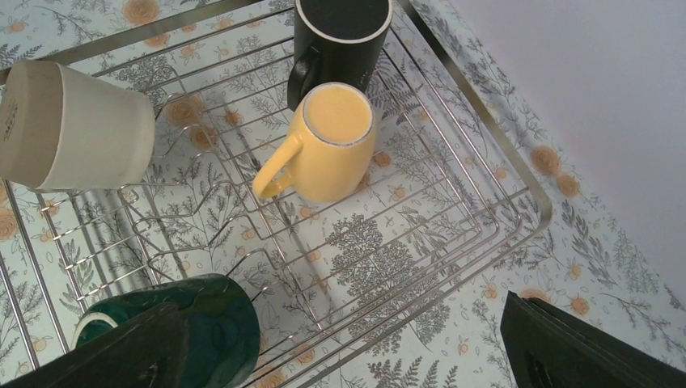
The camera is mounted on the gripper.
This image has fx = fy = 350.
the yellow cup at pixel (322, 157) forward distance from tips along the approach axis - 18.2 centimetres
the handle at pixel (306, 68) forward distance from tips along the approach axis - 23.8 centimetres
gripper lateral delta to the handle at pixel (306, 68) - 4.1 centimetres to the left
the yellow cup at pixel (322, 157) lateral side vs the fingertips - left
